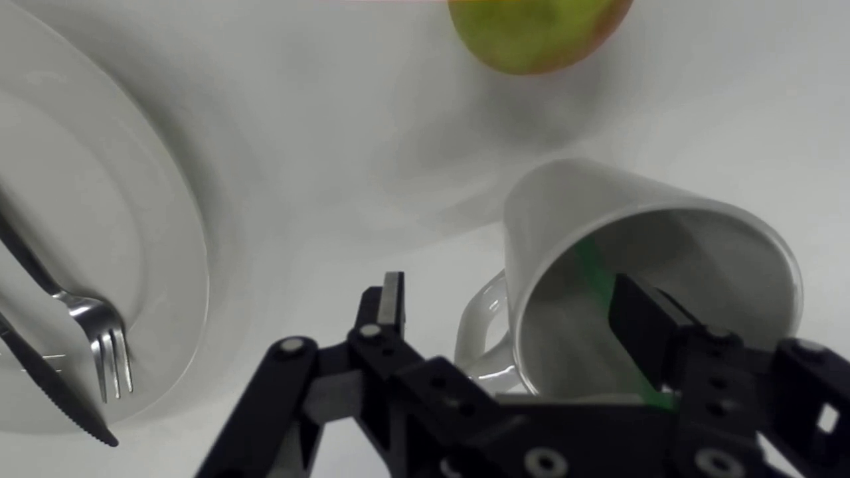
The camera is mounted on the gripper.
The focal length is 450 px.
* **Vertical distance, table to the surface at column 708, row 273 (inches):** 3.0
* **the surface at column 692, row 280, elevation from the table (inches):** 2.8
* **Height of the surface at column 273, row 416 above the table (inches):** 6.6
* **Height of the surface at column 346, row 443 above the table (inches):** 0.0
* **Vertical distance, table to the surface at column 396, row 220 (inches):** 0.0
